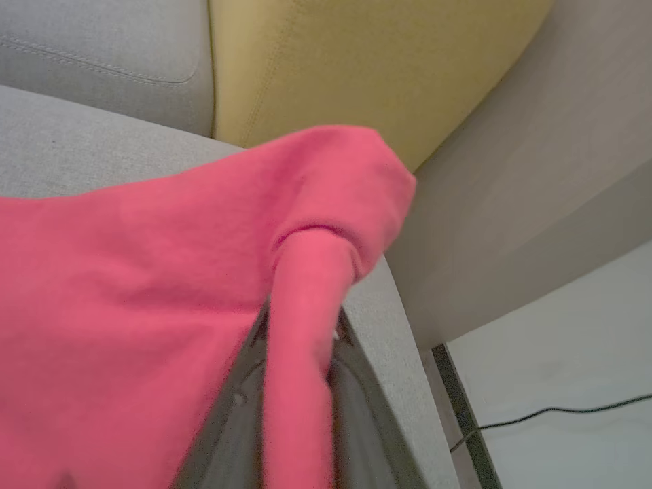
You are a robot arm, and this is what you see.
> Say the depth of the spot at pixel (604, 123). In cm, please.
35.5 centimeters.
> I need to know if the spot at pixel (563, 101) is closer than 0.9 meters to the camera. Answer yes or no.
Yes.
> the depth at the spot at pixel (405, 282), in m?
0.549 meters.
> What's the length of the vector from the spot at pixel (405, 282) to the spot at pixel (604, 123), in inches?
12.0 inches.
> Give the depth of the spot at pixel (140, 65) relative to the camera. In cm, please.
39.9 centimeters.
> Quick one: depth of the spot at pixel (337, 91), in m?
0.396 meters.
